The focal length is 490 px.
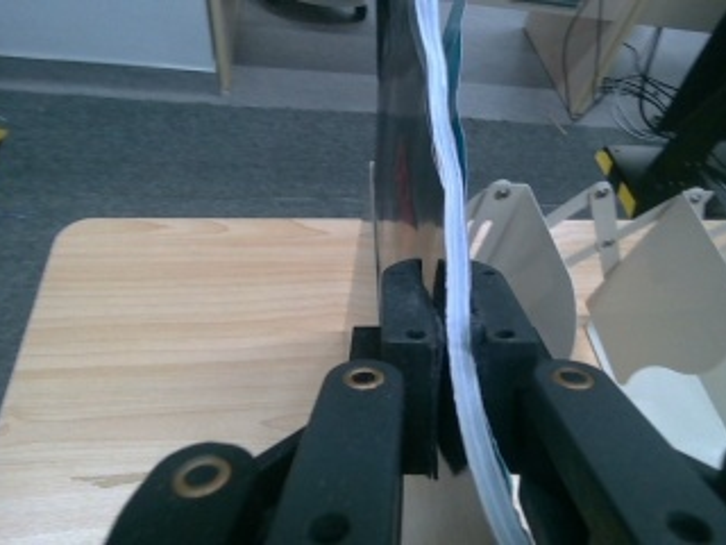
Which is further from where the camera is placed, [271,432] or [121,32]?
[121,32]

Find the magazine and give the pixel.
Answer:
(439, 137)

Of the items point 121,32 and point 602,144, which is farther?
point 602,144

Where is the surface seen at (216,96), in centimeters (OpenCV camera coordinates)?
(-44.6, -53.8, 151.8)

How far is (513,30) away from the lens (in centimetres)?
200.9

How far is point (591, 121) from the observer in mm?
1721

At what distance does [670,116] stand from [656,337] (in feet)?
4.537

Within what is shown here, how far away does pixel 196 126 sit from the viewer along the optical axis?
1.432 metres

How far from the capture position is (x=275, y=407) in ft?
1.120

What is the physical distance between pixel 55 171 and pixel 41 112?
0.792ft

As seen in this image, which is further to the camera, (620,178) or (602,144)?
(602,144)

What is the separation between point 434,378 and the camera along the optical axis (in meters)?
0.077

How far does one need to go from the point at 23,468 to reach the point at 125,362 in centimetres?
8.2

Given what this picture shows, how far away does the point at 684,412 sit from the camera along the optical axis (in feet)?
1.234

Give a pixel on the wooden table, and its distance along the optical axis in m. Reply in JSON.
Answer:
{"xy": [187, 330], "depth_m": 0.367}

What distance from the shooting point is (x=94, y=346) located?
0.351m

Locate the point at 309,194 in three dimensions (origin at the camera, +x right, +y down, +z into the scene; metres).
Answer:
(-0.142, -0.212, 1.336)

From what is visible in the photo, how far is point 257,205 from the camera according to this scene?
1.291 meters

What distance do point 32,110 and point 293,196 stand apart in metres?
0.766
